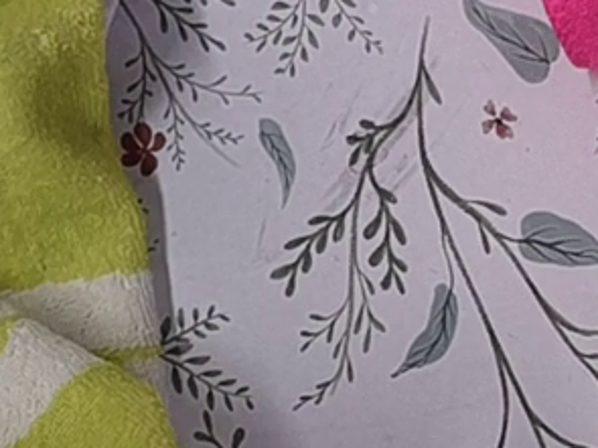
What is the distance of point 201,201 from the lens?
0.627 ft

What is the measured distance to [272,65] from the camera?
19.5 centimetres

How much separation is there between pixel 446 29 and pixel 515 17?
22mm

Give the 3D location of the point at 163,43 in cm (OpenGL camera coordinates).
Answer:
(-3.9, 5.3, -19.7)

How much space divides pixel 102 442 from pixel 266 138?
0.09 m

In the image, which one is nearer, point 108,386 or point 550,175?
point 108,386

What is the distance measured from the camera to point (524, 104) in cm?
19.2

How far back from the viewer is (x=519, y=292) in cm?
18.6

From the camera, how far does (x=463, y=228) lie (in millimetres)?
188

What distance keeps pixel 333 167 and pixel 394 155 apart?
17 millimetres

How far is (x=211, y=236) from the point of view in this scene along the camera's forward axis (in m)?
0.19

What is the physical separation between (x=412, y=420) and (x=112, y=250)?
3.70 inches

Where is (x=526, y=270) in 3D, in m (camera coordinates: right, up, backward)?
(0.064, -0.013, -0.187)

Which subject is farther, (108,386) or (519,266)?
(519,266)

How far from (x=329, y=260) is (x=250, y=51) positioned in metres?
0.06

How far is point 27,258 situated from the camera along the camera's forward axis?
0.588 ft

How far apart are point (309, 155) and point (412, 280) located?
0.04 metres

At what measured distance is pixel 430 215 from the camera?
189mm

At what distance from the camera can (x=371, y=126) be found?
0.630 ft

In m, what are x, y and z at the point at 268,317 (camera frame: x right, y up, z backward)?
(-0.008, -0.025, -0.187)

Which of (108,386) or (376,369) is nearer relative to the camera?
(108,386)
